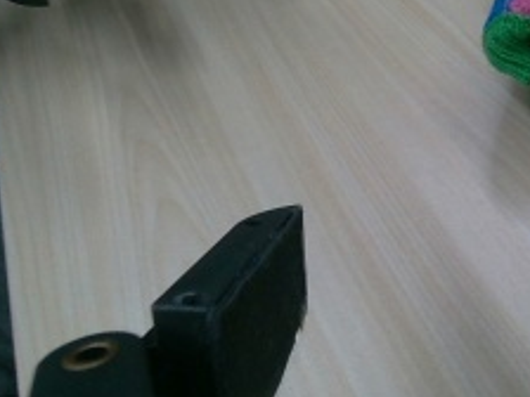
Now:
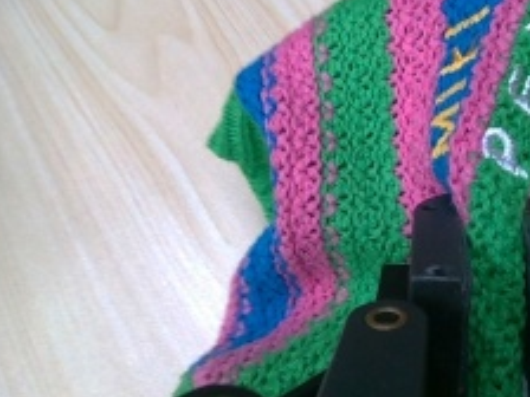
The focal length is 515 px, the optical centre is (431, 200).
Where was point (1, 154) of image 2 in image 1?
[308, 12]
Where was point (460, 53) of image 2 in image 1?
out of view
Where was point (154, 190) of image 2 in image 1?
[428, 28]
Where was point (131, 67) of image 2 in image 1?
out of view
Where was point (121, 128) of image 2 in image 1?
out of view
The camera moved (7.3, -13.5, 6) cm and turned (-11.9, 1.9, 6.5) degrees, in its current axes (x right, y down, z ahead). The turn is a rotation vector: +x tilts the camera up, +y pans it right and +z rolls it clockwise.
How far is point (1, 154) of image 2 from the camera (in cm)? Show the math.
Same point in image 1: (308, 12)
Lens distortion: small
With the camera's turn undone = (308, 12) rotated by (11.9, -1.9, -6.5) degrees = (246, -105)
Disparity in y = -105 - 154 = -259 px
Pixels from centre = -105 - 200 = -305 px
Depth = (focal length * move down - pixels from centre * move ahead) / disparity = (515 * (-13.5) - (-305) * 6) / (-259) = (-6952.5 - (-1830)) / (-259) = -5122.5 / (-259) = 19.8 cm
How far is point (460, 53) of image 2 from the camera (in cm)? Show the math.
Same point in image 1: out of view, so can't triangulate
Estimated depth ≈ 10.8 cm
